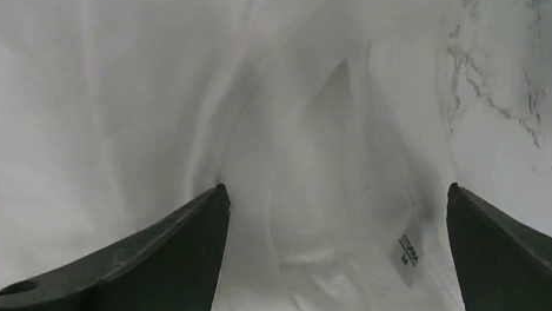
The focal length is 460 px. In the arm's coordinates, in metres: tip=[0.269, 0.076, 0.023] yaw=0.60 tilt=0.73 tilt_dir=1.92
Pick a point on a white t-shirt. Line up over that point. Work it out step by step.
White t-shirt: pixel (193, 20)
Going straight down, the gripper lands at: (327, 186)
Offset right in the picture ≈ -0.042 m
Offset up in the picture ≈ 0.057 m
Picture right, in the arm's axes = (cos(yaw), sin(yaw)) = (cos(0.60), sin(0.60)) = (0.825, 0.565)
Picture up, in the arm's axes = (-sin(yaw), cos(yaw)) = (-0.565, 0.825)
Move = offset right · picture right + offset up · picture up = -0.042 · (0.825, 0.565) + 0.057 · (-0.565, 0.825) = (-0.067, 0.023) m
Goal = tip + move = (0.269, 0.076) + (-0.067, 0.023) = (0.202, 0.099) m
Distance to move = √((-0.067)² + 0.023²) = 0.071 m
Already lined up (within 0.02 m)? 0.071 ≥ 0.02, so no
